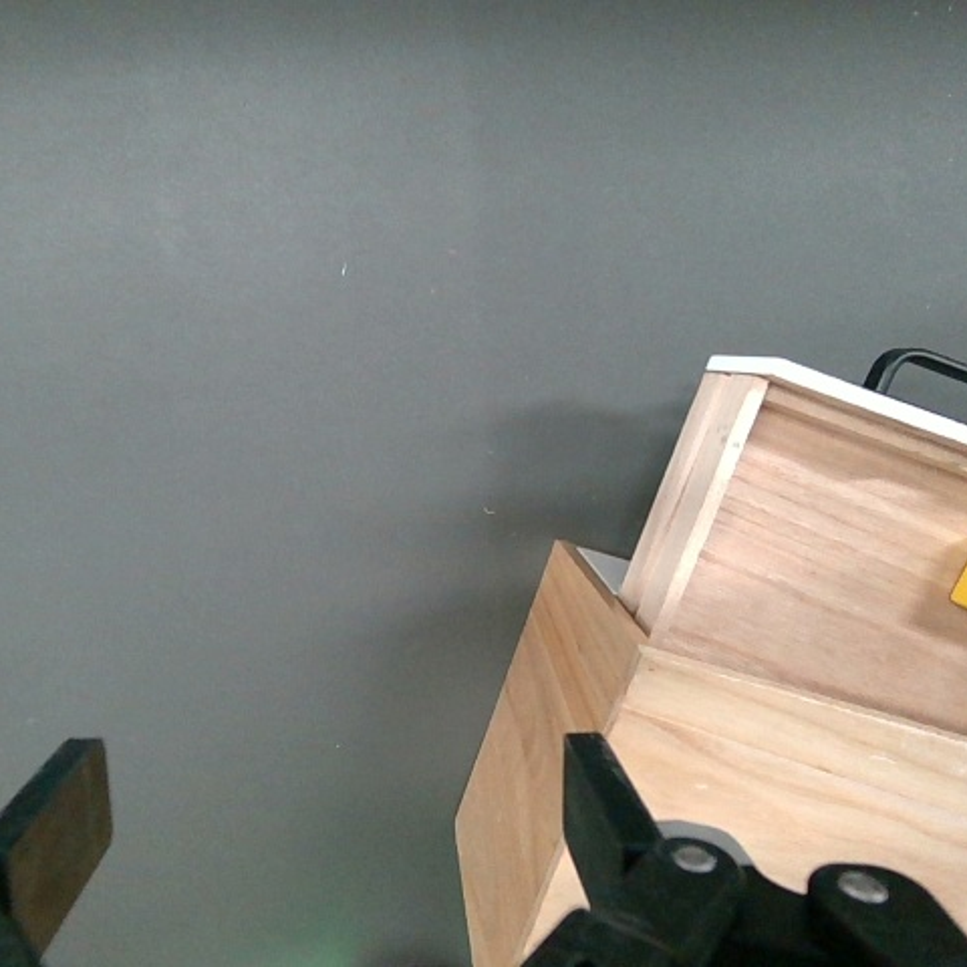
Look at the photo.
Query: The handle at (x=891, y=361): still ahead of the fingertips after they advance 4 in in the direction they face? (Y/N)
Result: Y
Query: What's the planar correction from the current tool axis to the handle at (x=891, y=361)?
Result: 0.276 m right, then 0.109 m up
